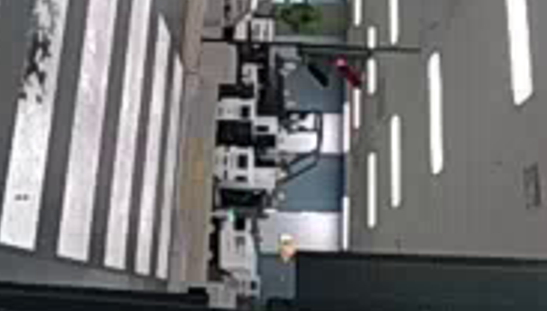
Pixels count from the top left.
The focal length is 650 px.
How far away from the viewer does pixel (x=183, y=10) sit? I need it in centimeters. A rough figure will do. Approximately 674 cm.
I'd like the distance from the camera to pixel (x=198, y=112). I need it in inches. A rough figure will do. It's 301 in away.
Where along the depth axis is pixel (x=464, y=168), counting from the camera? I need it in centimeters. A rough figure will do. Around 611 cm.
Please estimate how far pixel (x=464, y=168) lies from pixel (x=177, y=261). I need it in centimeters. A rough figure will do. About 309 cm apart.
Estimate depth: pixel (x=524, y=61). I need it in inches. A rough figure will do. Looks like 184 in.
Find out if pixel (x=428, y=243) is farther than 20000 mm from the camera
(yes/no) No
